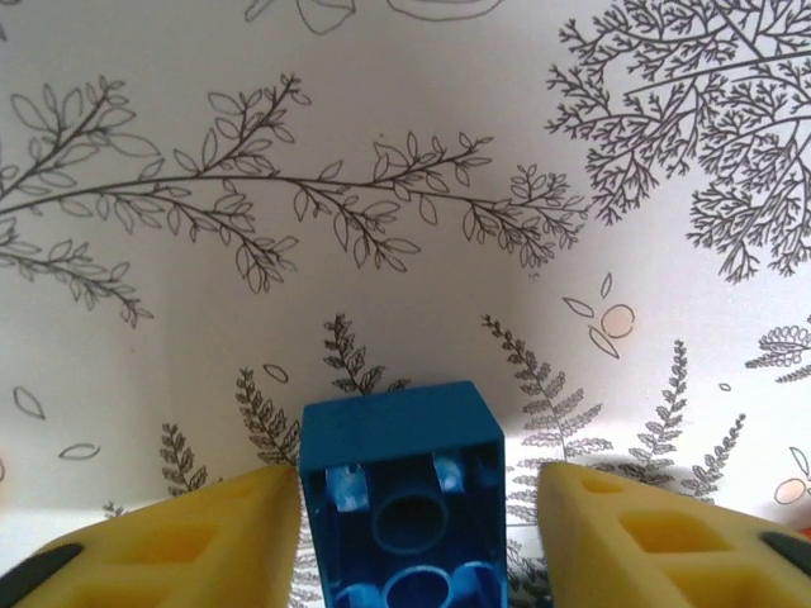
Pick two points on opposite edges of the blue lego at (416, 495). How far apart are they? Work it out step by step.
Real span: about 3.2 cm
Opposite edges: (305, 498), (505, 494)
Apparent span = sqrt((505 - 305)^2 + (498 - 494)^2) = 200 px
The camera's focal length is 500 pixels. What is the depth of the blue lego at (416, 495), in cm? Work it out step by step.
Distance from the camera = focal length * real span / apparent span = 500 * 3.2 / 200 = 8.0 cm
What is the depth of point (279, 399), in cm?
9.3
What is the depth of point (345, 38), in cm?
7.6
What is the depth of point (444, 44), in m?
0.079
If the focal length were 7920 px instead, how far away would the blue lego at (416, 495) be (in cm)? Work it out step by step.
Distance from the camera = focal length * real span / apparent span = 7920 * 3.2 / 200 = 126.7 cm
